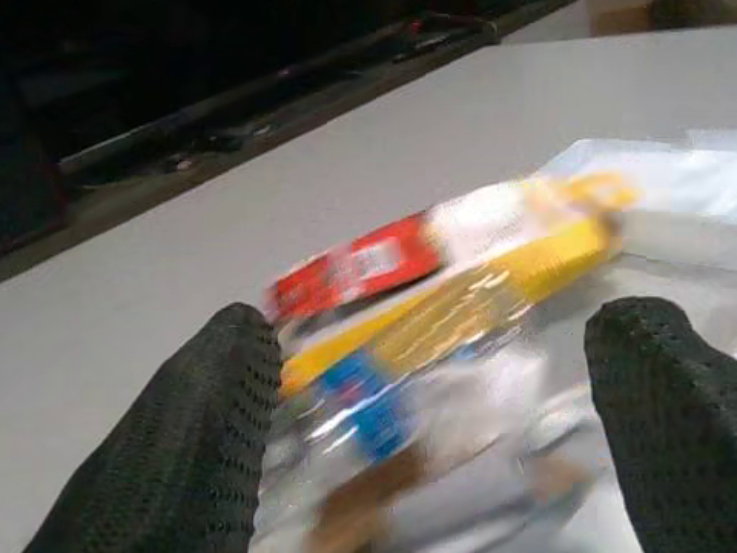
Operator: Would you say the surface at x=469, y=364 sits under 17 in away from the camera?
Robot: yes
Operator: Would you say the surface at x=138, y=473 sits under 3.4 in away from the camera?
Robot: yes
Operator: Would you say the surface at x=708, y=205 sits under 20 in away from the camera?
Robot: yes
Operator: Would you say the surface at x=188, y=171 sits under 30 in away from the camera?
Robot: no
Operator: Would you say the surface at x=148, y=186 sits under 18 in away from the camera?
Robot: no
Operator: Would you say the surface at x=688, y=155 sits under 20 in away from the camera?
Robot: yes
